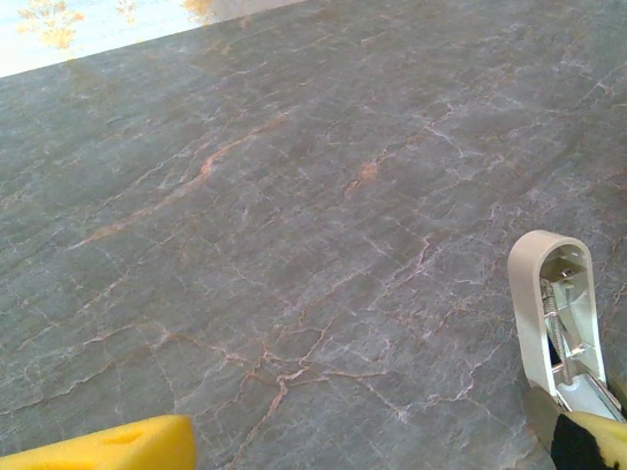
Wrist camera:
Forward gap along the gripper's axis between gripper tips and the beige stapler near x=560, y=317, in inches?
2.4

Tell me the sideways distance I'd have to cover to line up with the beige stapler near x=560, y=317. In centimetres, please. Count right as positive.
+6.4

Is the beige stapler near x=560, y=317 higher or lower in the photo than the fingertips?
higher

